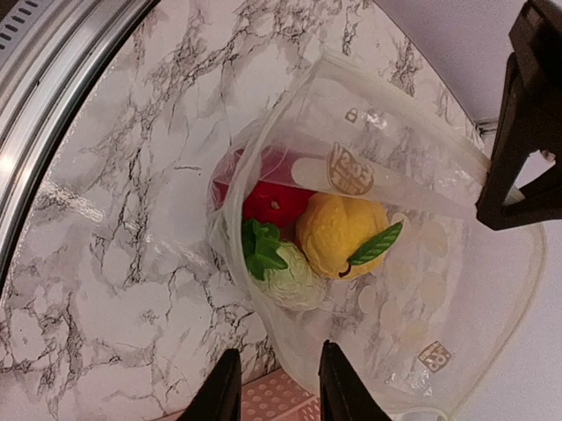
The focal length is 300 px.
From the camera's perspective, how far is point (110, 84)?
9.46 inches

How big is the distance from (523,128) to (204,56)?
11.63 inches

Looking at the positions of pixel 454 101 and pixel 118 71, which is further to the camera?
pixel 454 101

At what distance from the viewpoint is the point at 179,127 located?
0.28 meters

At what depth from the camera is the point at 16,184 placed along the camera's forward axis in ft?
0.66

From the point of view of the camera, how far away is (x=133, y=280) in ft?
0.84

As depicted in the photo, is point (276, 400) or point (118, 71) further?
point (276, 400)

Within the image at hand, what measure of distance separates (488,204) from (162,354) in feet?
0.99

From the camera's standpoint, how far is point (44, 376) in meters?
0.21

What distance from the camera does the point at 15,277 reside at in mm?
199

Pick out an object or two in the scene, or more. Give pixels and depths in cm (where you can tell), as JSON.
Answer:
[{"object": "zipper", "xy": [412, 183]}, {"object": "metal rail", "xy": [61, 53], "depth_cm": 21.3}]

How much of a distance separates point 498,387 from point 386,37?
67.7cm

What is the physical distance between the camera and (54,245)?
220 mm

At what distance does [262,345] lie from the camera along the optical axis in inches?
12.87

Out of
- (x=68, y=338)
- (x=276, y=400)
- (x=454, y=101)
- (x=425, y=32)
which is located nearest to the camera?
(x=68, y=338)

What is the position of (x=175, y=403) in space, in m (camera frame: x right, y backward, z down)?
(-0.108, -0.273, 0.214)

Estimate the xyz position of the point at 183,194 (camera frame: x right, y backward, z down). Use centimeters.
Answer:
(-8.7, -28.1, -1.3)

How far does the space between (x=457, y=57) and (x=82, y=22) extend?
666mm
